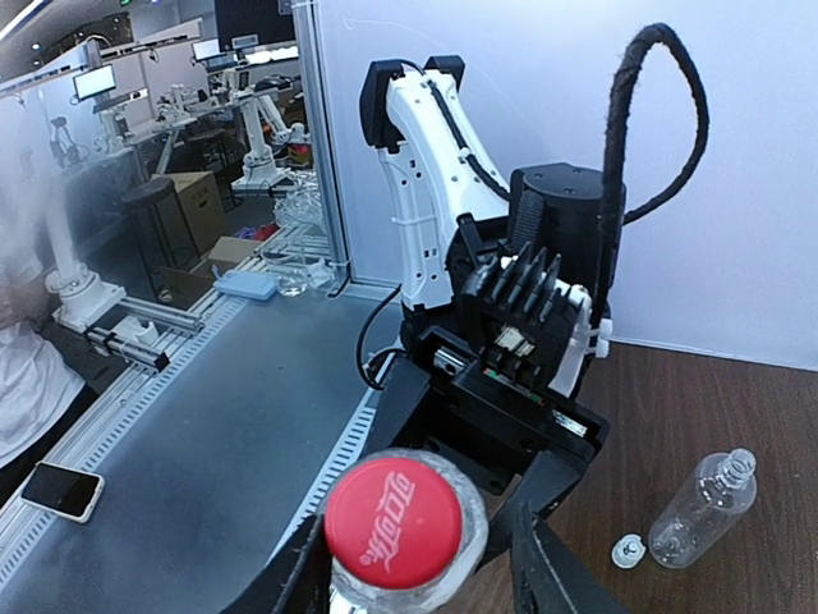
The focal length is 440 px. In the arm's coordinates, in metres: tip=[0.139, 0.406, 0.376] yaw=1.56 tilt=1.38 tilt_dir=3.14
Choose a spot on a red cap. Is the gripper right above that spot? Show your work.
Red cap: at (393, 527)
Spot straight below the gripper: (422, 537)
Error right in the picture ≈ -0.005 m
Error up in the picture ≈ -0.005 m (as if seen from straight overhead; perspective puts the point's pixel above the landing spot)
Picture right, in the arm's axes = (cos(yaw), sin(yaw)) = (cos(1.56), sin(1.56)) = (0.011, 1.000)
Picture up, in the arm's axes = (-sin(yaw), cos(yaw)) = (-1.000, 0.011)
Move = error right * picture right + error up * picture up = -0.005 * (0.011, 1.000) + (-0.005) * (-1.000, 0.011) = (0.005, -0.005) m
New position = tip + move = (0.139, 0.406) + (0.005, -0.005) = (0.144, 0.401) m
Distance to move = sqrt(0.005^2 + (-0.005)^2) = 0.007 m
Lined up (within 0.02 m)? 0.007 < 0.02, so yes
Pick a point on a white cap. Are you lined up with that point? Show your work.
White cap: at (629, 550)
Spot straight below the gripper: (422, 537)
Error right in the picture ≈ 0.208 m
Error up in the picture ≈ 0.114 m (as if seen from straight overhead; perspective puts the point's pixel below the landing spot)
Picture right, in the arm's axes = (cos(yaw), sin(yaw)) = (cos(1.56), sin(1.56)) = (0.011, 1.000)
Picture up, in the arm's axes = (-sin(yaw), cos(yaw)) = (-1.000, 0.011)
Move = error right * picture right + error up * picture up = 0.208 * (0.011, 1.000) + 0.114 * (-1.000, 0.011) = (-0.112, 0.209) m
New position = tip + move = (0.139, 0.406) + (-0.112, 0.209) = (0.027, 0.615) m
Distance to move = sqrt((-0.112)^2 + 0.209^2) = 0.237 m
Lined up (within 0.02 m)? 0.237 >= 0.02, so no
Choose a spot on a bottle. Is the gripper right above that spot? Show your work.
Bottle: at (717, 493)
Spot straight below the gripper: (422, 537)
Error right in the picture ≈ 0.253 m
Error up in the picture ≈ 0.104 m
Picture right, in the arm's axes = (cos(yaw), sin(yaw)) = (cos(1.56), sin(1.56)) = (0.011, 1.000)
Picture up, in the arm's axes = (-sin(yaw), cos(yaw)) = (-1.000, 0.011)
Move = error right * picture right + error up * picture up = 0.253 * (0.011, 1.000) + 0.104 * (-1.000, 0.011) = (-0.101, 0.254) m
New position = tip + move = (0.139, 0.406) + (-0.101, 0.254) = (0.038, 0.660) m
Distance to move = sqrt((-0.101)^2 + 0.254^2) = 0.273 m
Lined up (within 0.02 m)? 0.273 >= 0.02, so no
